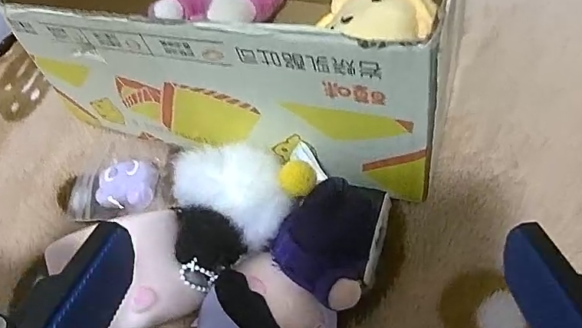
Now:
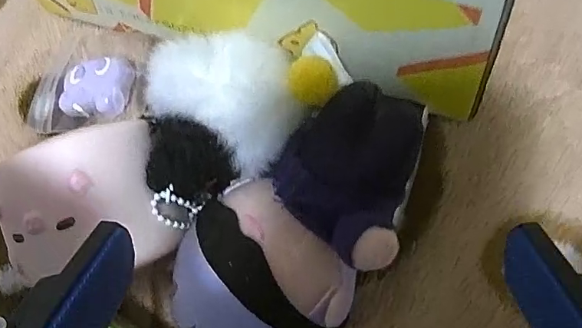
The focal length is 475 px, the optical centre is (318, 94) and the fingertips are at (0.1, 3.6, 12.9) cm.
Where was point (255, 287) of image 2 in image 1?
[261, 327]
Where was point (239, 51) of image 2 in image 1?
[243, 158]
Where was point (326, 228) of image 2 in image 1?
[310, 283]
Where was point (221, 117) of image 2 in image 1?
[232, 207]
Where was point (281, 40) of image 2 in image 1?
[274, 148]
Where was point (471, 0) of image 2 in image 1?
[404, 116]
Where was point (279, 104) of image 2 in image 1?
[274, 196]
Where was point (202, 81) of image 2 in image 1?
[216, 181]
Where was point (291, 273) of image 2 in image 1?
[286, 316]
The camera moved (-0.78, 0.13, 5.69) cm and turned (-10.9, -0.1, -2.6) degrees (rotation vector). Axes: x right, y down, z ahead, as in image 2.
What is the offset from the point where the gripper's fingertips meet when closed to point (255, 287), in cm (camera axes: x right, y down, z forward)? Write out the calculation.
In image 1: (261, 327)
Lens distortion: too large to triangulate
Depth ~ 12.7 cm
Right of the camera ~ -1.8 cm
Down from the camera ~ 5.5 cm
From the fingertips = (right, down, depth) - fingertips = (-1.8, 5.5, 12.7) - (0.1, 3.6, 12.9) = (-1.9, 1.9, -0.2) cm
If I closed now, would that point be between the fingertips? maybe
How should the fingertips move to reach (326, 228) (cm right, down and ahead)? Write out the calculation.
In image 1: (310, 283)
Lens distortion: too large to triangulate
Depth ~ 13.3 cm
Right of the camera = (x - centre x) * depth / focal length = (326 - 318) * 13.3 / 475 = 0.2 cm
Down from the camera = (y - centre y) * depth / focal length = (228 - 94) * 13.3 / 475 = 3.8 cm
From the fingertips = (right, down, depth) - fingertips = (0.2, 3.8, 13.3) - (0.1, 3.6, 12.9) = (0.1, 0.2, 0.4) cm
If I closed now, would that point be between the fingertips? yes
